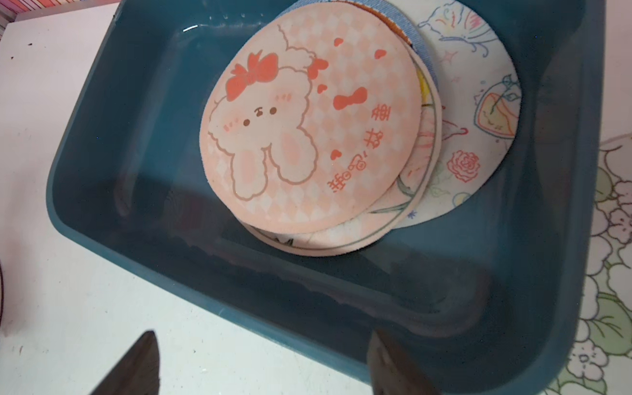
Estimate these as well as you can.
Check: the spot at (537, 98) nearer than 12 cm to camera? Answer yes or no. No.
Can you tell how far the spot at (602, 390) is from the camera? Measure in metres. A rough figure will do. About 0.21 m.
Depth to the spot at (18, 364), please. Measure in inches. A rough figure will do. About 12 in.
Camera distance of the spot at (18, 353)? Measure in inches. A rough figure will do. About 12 in.
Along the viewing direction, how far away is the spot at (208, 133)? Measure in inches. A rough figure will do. About 11 in.
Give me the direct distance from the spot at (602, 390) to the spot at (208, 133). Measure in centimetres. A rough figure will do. About 29 cm.
